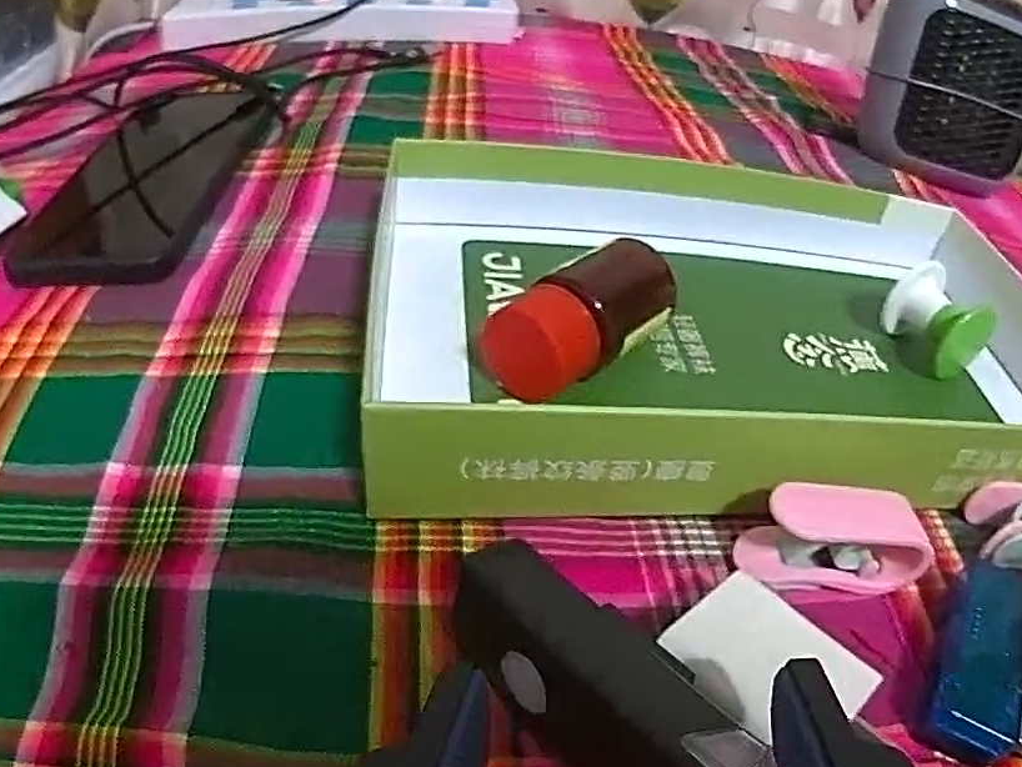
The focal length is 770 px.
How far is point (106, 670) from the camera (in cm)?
13.1
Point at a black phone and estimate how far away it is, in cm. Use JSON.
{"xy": [143, 194], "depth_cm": 24.2}
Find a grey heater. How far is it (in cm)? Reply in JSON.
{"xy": [962, 58], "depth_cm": 36.4}
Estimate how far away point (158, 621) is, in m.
0.143
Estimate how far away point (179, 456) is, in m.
0.174
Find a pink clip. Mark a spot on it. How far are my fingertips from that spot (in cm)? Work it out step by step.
Where the fingertips would meet: at (622, 682), depth ~ 13.1 cm
Pink clip: at (837, 537), depth ~ 17.0 cm
Ahead = object depth - fingertip depth = 17.0 - 13.1 = 3.9 cm
Right of the fingertips ~ 4.9 cm
Down from the fingertips ~ -2.2 cm
Straight-line distance = sqrt(ahead**2 + right**2 + down**2) = sqrt(3.9**2 + 4.9**2 + (-2.2)**2) = 6.6 cm
